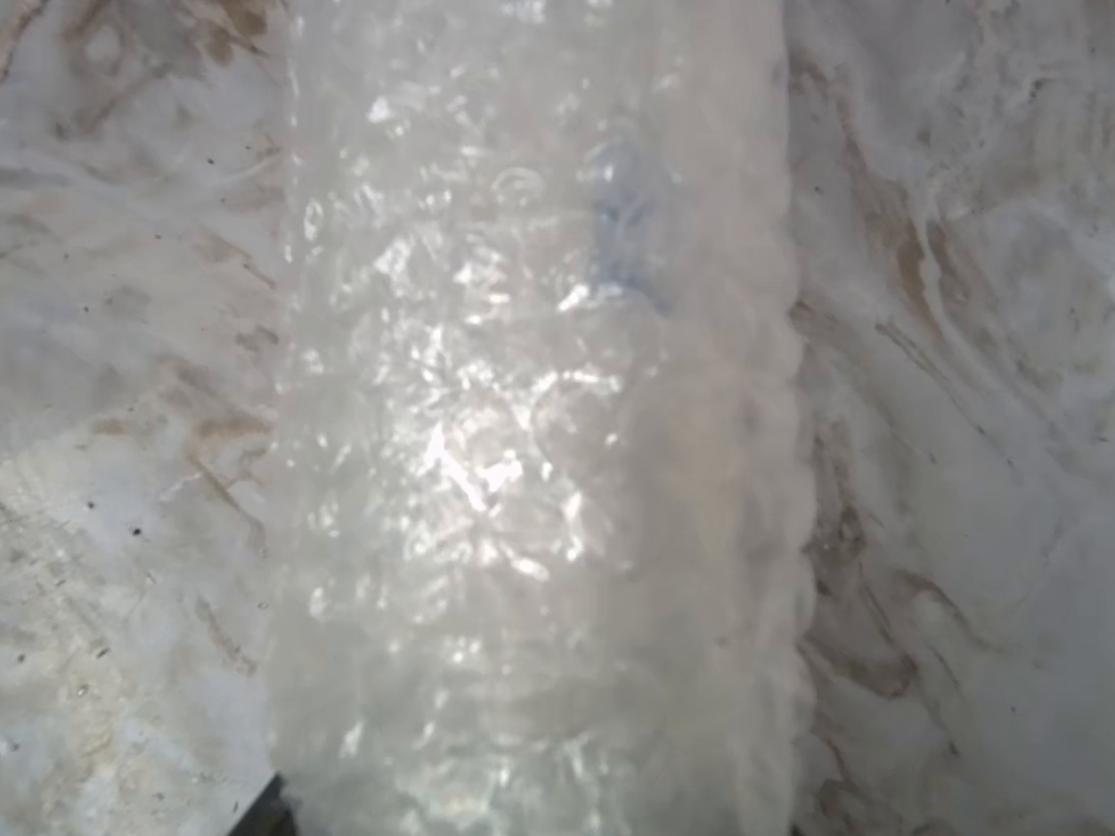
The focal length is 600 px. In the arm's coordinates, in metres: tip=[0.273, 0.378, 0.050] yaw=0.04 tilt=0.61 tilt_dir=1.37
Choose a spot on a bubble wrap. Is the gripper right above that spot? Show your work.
Bubble wrap: at (581, 46)
Spot straight below the gripper: (486, 700)
Offset right in the image ≈ 0.001 m
Offset up in the image ≈ 0.089 m
Image right, in the arm's axes = (cos(yaw), sin(yaw)) = (cos(0.04), sin(0.04)) = (0.999, 0.040)
Image up, in the arm's axes = (-sin(yaw), cos(yaw)) = (-0.040, 0.999)
Move = offset right × image right + offset up × image up = 0.001 × (0.999, 0.040) + 0.089 × (-0.040, 0.999) = (-0.003, 0.089) m
New position = tip + move = (0.273, 0.378) + (-0.003, 0.089) = (0.270, 0.467) m
Distance to move = √((-0.003)² + 0.089²) = 0.089 m
Lined up (within 0.02 m)? 0.089 ≥ 0.02, so no
